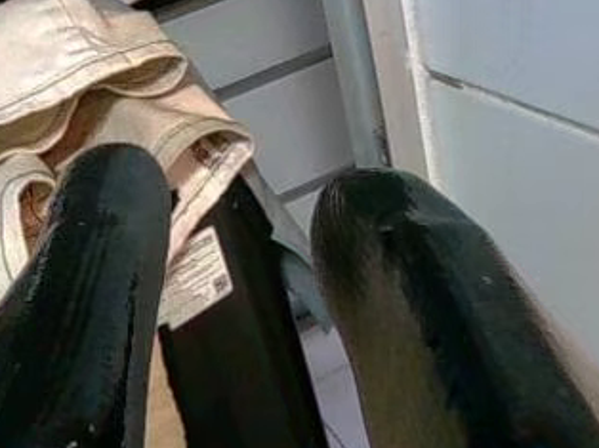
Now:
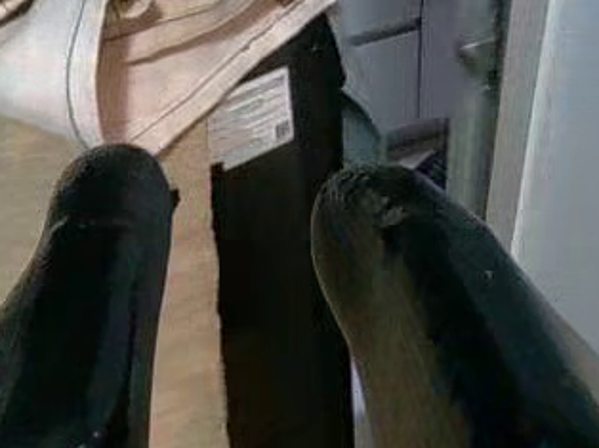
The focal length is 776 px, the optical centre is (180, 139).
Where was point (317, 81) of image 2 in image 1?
[245, 233]
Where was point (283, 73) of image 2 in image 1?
[210, 231]
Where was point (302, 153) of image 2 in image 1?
[245, 302]
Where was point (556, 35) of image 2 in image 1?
[435, 164]
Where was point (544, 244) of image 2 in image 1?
hidden
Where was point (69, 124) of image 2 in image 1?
hidden
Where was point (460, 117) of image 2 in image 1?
hidden
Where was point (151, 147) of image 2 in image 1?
hidden
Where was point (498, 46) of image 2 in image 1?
hidden
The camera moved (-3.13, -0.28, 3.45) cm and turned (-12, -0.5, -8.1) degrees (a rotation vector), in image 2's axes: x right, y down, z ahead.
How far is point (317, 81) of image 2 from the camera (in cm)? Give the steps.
Same point in image 1: (245, 233)
Lens distortion: small
Corrected for the turn = (245, 233) rotated by (12, 0.5, 8.1) degrees = (249, 79)
Parallax in x = 249 - 317 = -68 px
Pixels from centre = 249 - 180 = 69 px
Depth = (focal length · move right - pixels from centre · move ahead) / parallax = (776 · (-3.13) - 69 · 3.45) / (-68) = (-2428.88 - 238.05) / (-68) = -2666.93 / (-68) = 39.2 cm
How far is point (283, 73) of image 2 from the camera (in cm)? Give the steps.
Same point in image 1: (210, 231)
Lens distortion: small
Corrected for the turn = (210, 231) rotated by (12, 0.5, 8.1) degrees = (215, 72)
Parallax in x = 215 - 283 = -68 px
Pixels from centre = 215 - 180 = 35 px
Depth = (focal length · move right - pixels from centre · move ahead) / parallax = (776 · (-3.13) - 35 · 3.45) / (-68) = (-2428.88 - 120.75) / (-68) = -2549.63 / (-68) = 37.5 cm
